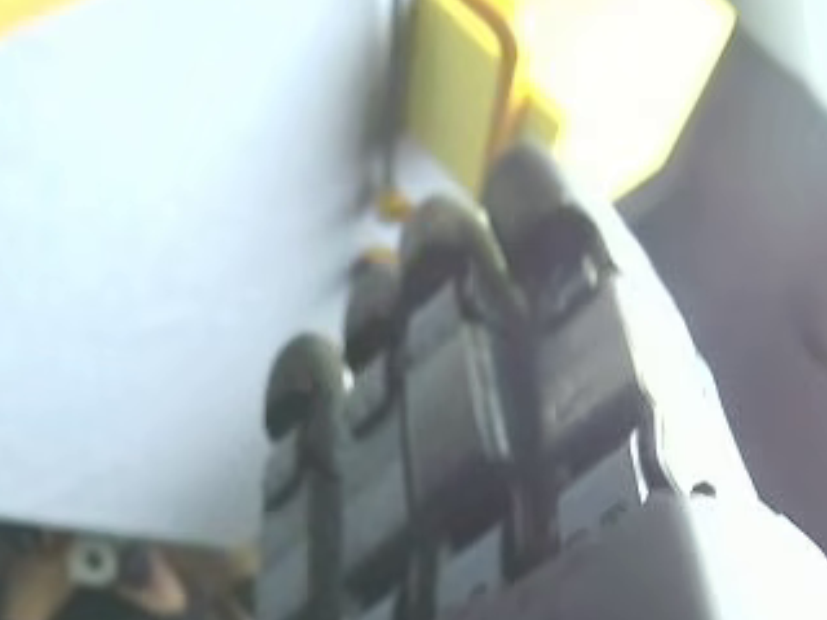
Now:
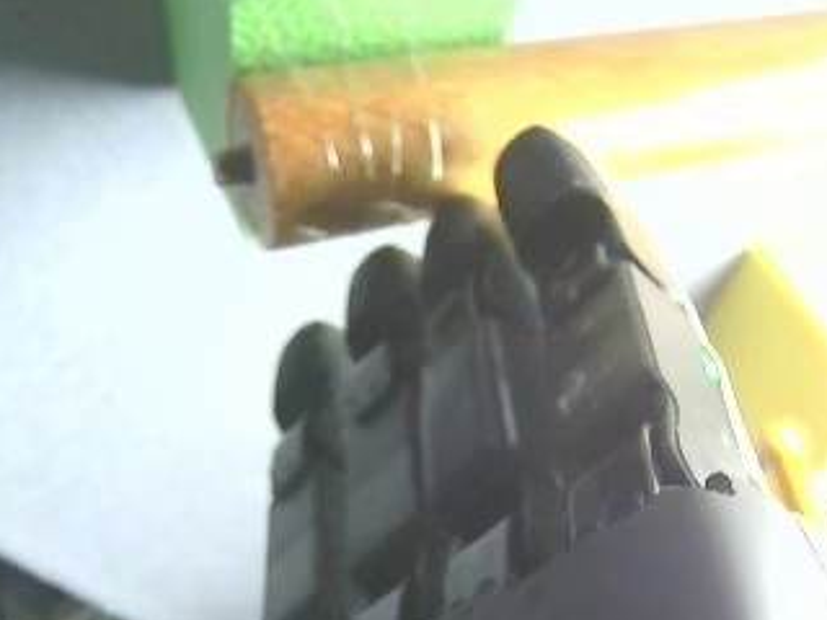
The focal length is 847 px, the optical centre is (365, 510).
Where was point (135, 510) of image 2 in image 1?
out of view
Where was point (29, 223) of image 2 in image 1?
out of view
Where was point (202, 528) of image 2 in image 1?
out of view
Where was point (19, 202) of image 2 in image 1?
out of view
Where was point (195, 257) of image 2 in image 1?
out of view
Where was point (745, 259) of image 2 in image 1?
out of view
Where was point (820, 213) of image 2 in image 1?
out of view
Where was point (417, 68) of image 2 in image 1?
out of view
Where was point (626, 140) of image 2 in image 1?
out of view
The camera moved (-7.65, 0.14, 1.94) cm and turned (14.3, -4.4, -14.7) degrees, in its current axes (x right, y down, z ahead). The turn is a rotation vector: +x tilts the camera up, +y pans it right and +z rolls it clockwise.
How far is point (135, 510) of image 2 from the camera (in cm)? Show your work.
In image 1: out of view, so can't triangulate
Depth ≈ 40.1 cm
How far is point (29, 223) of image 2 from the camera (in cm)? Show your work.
In image 1: out of view, so can't triangulate
Depth ≈ 24.8 cm
